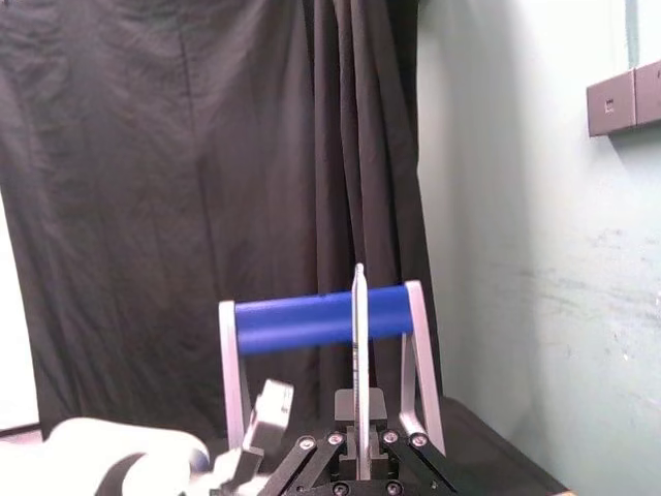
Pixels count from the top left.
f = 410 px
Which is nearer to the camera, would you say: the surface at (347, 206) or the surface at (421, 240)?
The surface at (421, 240).

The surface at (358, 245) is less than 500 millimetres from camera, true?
No.

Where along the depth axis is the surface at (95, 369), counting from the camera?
1395 millimetres.

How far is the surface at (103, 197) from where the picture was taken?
1322 millimetres.

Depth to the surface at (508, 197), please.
997 millimetres.

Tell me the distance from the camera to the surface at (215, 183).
1267 millimetres.

